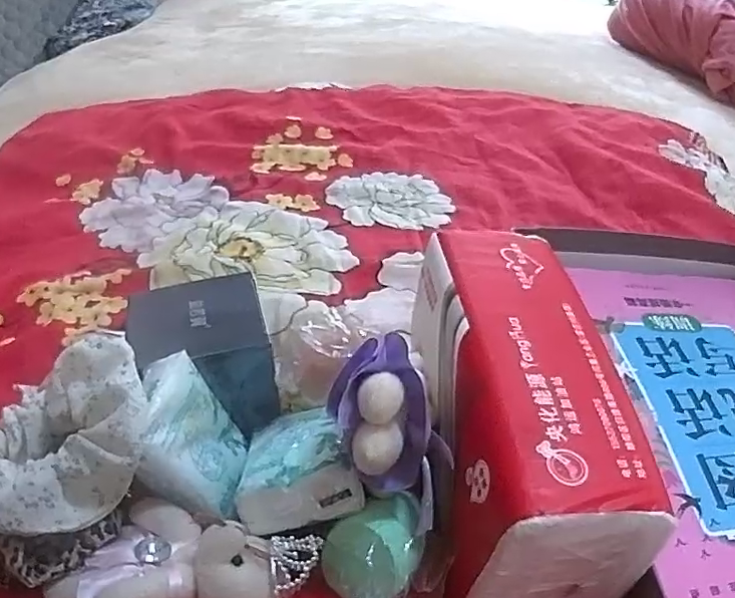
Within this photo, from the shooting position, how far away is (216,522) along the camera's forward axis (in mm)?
261

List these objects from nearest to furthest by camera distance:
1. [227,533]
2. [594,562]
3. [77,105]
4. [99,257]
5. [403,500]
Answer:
[594,562]
[227,533]
[403,500]
[99,257]
[77,105]

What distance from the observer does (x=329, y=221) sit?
0.509 meters

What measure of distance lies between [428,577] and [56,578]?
0.160m

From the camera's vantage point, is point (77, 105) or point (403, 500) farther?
point (77, 105)

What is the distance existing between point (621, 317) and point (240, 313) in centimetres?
25.8

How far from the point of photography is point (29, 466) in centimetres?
22.9

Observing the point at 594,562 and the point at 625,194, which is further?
the point at 625,194

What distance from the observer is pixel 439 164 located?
602mm

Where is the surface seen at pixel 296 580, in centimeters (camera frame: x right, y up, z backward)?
(-2.7, -11.0, -22.6)

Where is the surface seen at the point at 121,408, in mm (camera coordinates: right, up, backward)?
(-98, -42, -231)

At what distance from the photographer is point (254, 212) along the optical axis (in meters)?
0.520

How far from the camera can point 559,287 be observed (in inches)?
11.64

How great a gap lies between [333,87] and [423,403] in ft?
1.940

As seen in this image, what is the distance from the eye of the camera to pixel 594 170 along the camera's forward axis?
59.2cm

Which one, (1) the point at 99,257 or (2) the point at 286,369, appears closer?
(2) the point at 286,369

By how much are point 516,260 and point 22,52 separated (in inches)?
50.72

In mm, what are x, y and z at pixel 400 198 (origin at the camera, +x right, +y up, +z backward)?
(30, 88, -536)

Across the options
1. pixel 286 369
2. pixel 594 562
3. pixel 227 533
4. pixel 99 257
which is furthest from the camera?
pixel 99 257

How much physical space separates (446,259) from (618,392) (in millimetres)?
106

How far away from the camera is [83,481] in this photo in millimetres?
231

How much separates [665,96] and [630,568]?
3.026 ft

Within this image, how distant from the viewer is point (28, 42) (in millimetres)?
1177
